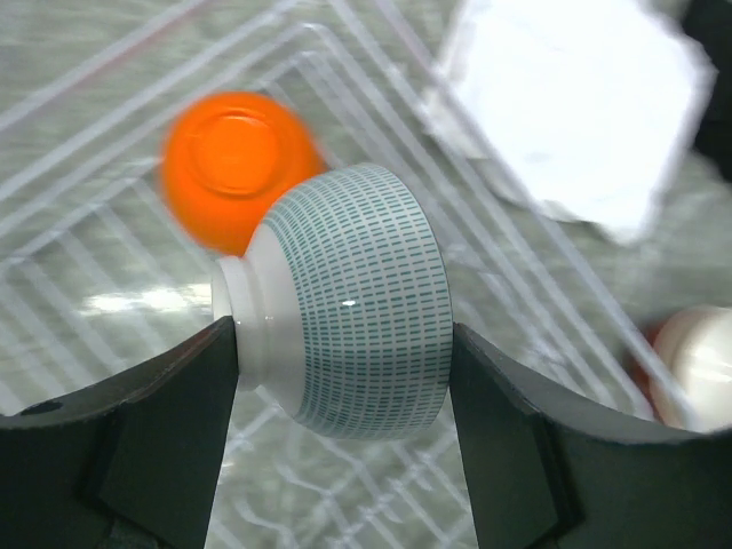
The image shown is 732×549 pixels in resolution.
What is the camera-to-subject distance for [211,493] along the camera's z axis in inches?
4.73

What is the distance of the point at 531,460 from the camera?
2.95 inches

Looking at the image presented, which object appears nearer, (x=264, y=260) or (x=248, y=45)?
(x=264, y=260)

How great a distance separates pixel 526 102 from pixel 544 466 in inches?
14.07

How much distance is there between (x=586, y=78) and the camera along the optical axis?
0.377 m

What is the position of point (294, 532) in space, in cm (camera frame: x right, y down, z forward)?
(-5.4, 19.7, 34.3)

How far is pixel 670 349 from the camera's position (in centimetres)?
34.4

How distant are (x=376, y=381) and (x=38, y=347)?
293mm

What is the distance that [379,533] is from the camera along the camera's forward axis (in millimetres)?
358

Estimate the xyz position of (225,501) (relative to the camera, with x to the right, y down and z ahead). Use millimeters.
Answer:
(-104, 168, 334)

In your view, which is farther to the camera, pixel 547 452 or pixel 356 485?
pixel 356 485

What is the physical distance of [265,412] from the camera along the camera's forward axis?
0.343 meters

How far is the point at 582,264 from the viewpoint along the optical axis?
41.1 cm

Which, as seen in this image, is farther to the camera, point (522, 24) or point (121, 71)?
point (522, 24)

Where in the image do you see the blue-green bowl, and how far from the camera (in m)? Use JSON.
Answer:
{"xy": [366, 297], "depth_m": 0.131}

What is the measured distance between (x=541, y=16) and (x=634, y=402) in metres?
0.350

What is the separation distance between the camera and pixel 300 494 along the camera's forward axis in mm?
346

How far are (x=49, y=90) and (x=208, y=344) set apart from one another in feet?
1.038
